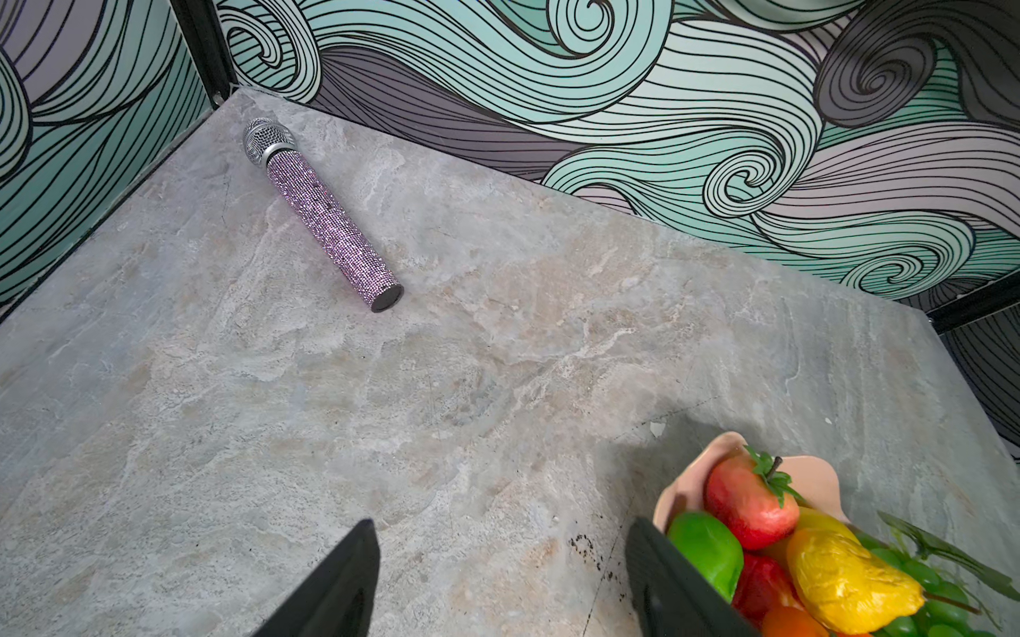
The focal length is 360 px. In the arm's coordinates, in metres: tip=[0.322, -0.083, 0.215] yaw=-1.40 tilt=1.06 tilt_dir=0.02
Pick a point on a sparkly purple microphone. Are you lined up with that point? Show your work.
Sparkly purple microphone: pixel (271, 149)
Where the gripper would land, going straight down: (427, 560)
Error right in the image: about -0.195 m
Error up in the image: about 0.335 m
Image right, in the arm's axes = (cos(yaw), sin(yaw)) = (cos(-1.40), sin(-1.40)) = (0.170, -0.985)
Image up, in the arm's axes = (-sin(yaw), cos(yaw)) = (0.985, 0.170)
Move = error right * image right + error up * image up = -0.195 * (0.170, -0.985) + 0.335 * (0.985, 0.170) = (0.297, 0.249) m
Target = tip + move = (0.322, -0.083) + (0.297, 0.249) = (0.619, 0.166) m
Length of the move = sqrt(0.297^2 + 0.249^2) = 0.388 m
Lined up (within 0.02 m)? 0.388 >= 0.02, so no
